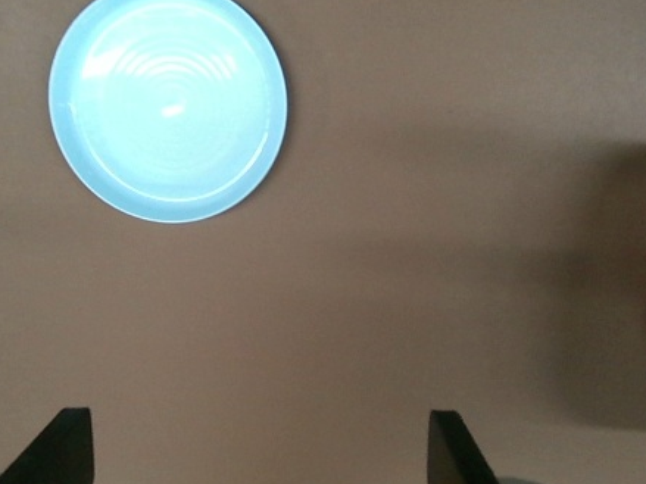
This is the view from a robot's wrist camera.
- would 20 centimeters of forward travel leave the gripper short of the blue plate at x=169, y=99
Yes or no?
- Yes
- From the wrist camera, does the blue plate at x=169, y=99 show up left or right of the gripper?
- It's left for the blue plate at x=169, y=99.
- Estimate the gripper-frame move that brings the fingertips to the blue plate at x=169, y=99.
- Shift 9.1 centimeters left, 13.8 centimeters up and 30.3 centimeters forward.
